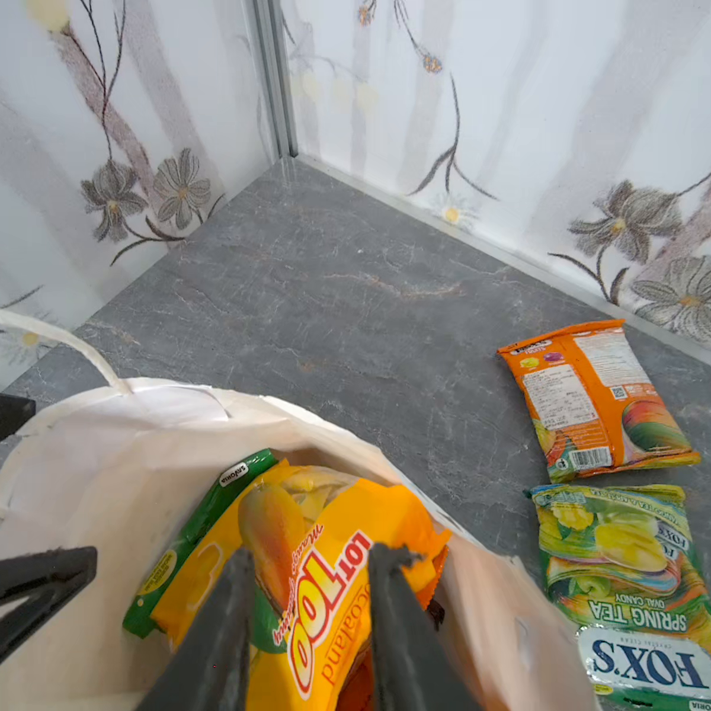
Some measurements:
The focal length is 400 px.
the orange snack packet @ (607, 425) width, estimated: 4.7 inches
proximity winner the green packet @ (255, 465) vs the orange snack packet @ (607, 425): the green packet
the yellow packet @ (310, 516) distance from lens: 8.8 inches
